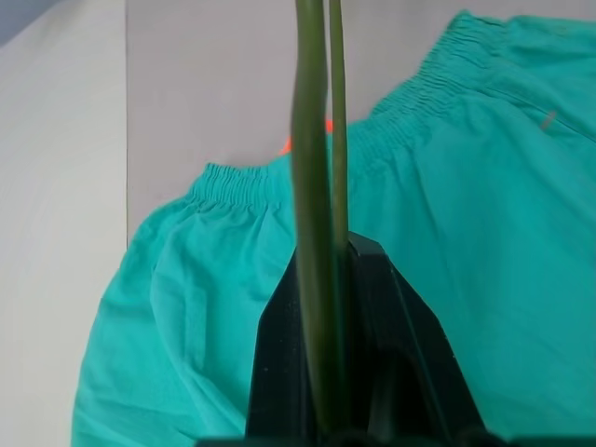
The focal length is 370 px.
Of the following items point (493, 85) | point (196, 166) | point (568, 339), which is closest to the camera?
point (568, 339)

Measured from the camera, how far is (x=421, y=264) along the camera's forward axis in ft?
0.60

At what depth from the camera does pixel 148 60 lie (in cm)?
37.6

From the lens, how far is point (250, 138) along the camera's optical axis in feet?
0.90

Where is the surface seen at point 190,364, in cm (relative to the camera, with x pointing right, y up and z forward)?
(-6.1, -8.1, 21.1)

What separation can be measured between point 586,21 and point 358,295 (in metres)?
0.21

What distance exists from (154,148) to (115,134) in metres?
0.06

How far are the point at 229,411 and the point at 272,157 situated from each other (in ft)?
0.53

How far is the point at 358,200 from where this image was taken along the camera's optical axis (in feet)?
0.68

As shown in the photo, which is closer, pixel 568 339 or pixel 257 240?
pixel 568 339

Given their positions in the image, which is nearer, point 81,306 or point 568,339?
point 568,339

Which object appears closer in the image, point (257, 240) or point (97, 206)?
point (257, 240)

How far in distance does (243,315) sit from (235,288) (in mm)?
18

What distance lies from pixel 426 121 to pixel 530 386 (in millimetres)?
137

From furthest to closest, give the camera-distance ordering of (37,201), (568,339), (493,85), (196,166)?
(37,201)
(196,166)
(493,85)
(568,339)

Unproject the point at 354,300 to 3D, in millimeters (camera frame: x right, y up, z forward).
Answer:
(11, -15, 71)

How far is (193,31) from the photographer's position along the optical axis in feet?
1.18

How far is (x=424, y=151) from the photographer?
0.648ft

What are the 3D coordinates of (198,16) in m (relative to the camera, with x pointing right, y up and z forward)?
(-0.097, 0.207, 0.363)

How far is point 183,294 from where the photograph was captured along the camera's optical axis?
228mm

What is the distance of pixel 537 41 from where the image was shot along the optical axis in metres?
0.19

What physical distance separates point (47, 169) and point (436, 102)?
1.293 ft

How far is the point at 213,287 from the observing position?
22.8 centimetres
